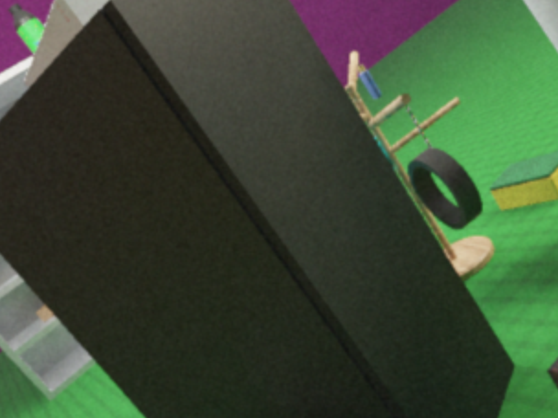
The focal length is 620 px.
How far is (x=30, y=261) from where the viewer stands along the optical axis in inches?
21.93

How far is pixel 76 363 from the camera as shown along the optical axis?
1671 mm

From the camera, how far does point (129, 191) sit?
0.44m

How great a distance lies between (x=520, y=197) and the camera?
84.4 centimetres

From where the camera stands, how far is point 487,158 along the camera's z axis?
1128 mm

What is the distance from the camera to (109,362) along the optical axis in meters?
0.59

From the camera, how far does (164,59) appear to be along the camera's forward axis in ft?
1.24

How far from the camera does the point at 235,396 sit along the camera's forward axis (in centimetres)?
51.2
